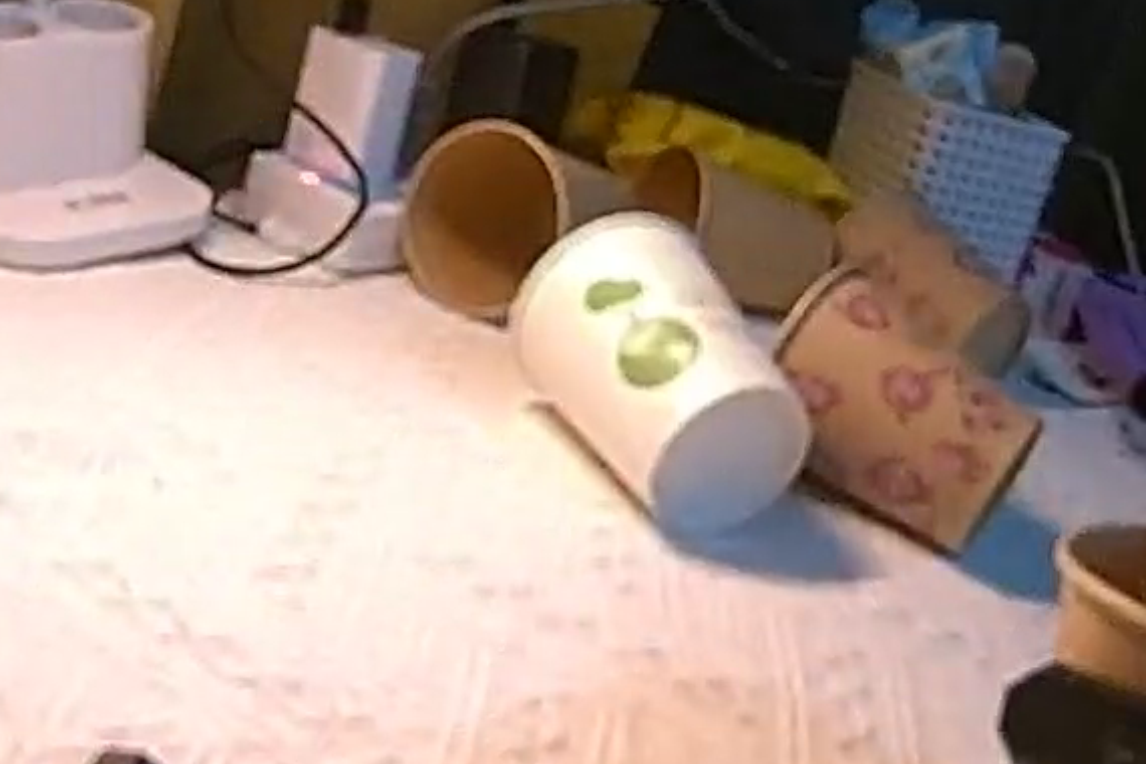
[request] Which side of the desk lamp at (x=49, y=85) do I nudge, right or left, so it ends up farther from the middle of the image?
[reply] right
[request] In image pixels, stepping by dx = x of the desk lamp minus x of the cup moves you which way, right or left?
[reply] left
[request] If a scanner read this picture from top to bottom, which of the cup or the desk lamp would get scanned first?
[reply] the desk lamp
